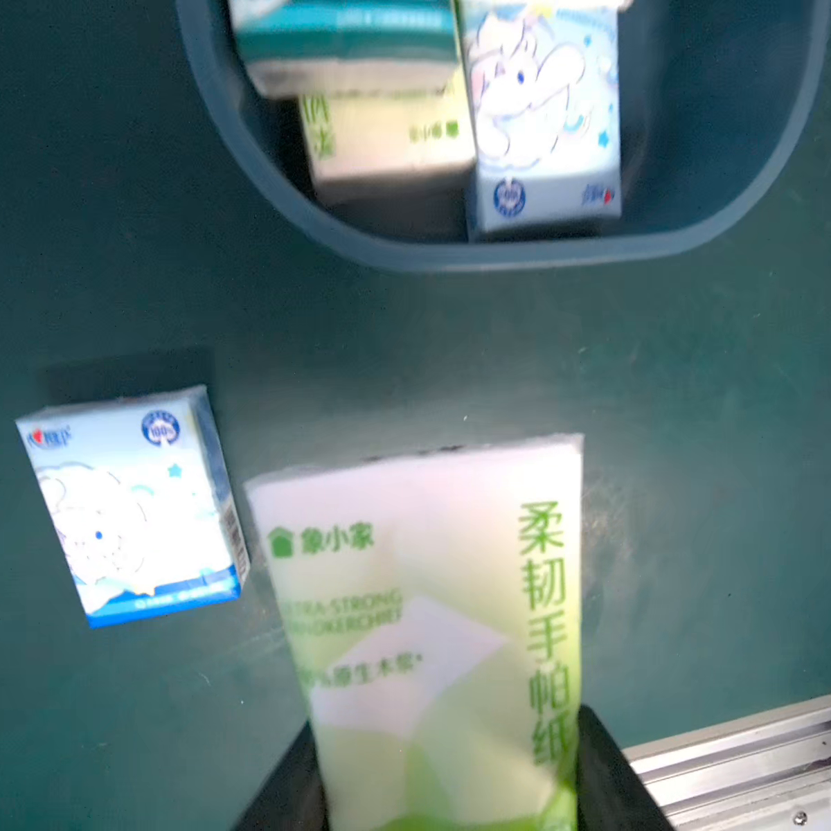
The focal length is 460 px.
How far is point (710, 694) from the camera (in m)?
0.275
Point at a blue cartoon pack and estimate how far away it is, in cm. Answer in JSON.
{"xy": [125, 460], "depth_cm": 15.7}
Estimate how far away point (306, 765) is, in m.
0.076
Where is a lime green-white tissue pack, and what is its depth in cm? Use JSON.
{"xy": [421, 552], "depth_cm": 7.5}
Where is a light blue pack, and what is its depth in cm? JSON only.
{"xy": [541, 59], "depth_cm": 15.1}
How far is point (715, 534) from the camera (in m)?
0.247
